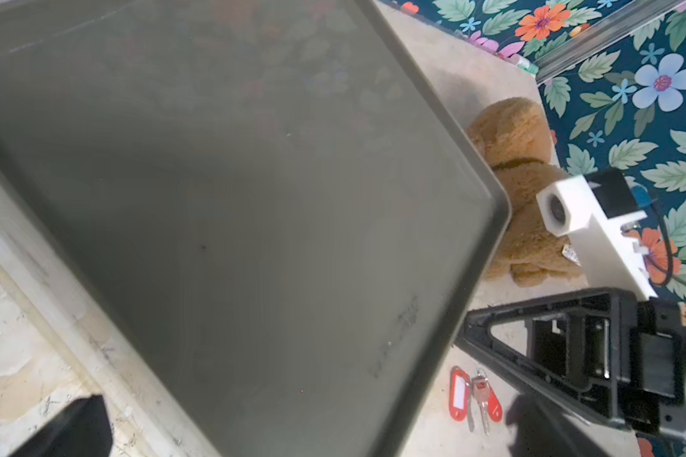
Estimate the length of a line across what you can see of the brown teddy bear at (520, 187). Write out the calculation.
Actual size ≈ 23.3 cm
Opposite edges: (508, 99), (534, 284)
Size in the image = √((534 - 508)² + (284 - 99)²) = 187 px
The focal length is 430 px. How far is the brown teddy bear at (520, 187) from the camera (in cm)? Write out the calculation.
Distance = focal length · actual size / size in the image = 430 · 23.3 / 187 = 53.6 cm
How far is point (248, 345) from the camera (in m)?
0.152
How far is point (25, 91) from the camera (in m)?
0.138
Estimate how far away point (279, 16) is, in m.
0.210
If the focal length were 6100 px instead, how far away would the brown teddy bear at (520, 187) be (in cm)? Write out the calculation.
Distance = focal length · actual size / size in the image = 6100 · 23.3 / 187 = 760.1 cm
